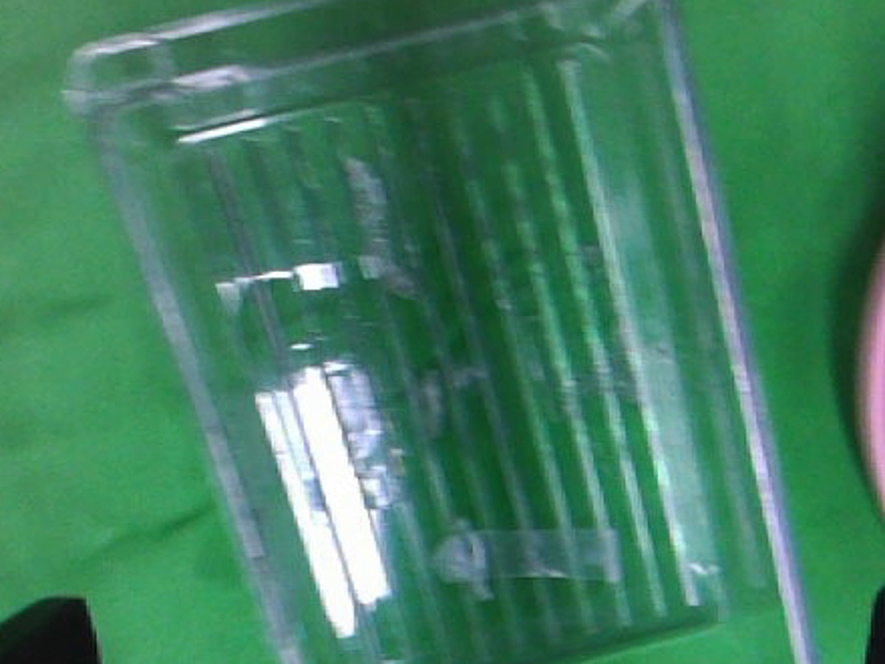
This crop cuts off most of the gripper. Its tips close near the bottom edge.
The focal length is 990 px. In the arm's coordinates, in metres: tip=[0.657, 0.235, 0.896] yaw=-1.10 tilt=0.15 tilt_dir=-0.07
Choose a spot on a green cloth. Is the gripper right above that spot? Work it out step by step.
Green cloth: at (23, 449)
Going straight down, the gripper lands at: (424, 376)
Error right in the picture ≈ -0.111 m
Error up in the picture ≈ -0.021 m
Picture right, in the arm's axes = (cos(yaw), sin(yaw)) = (cos(-1.10), sin(-1.10)) = (0.454, -0.891)
Picture up, in the arm's axes = (-sin(yaw), cos(yaw)) = (0.891, 0.454)
Move = error right * picture right + error up * picture up = -0.111 * (0.454, -0.891) + (-0.021) * (0.891, 0.454) = (-0.069, 0.089) m
New position = tip + move = (0.657, 0.235) + (-0.069, 0.089) = (0.588, 0.324) m
Distance to move = sqrt((-0.069)^2 + 0.089^2) = 0.113 m
Lined up (within 0.02 m)? 0.113 >= 0.02, so no
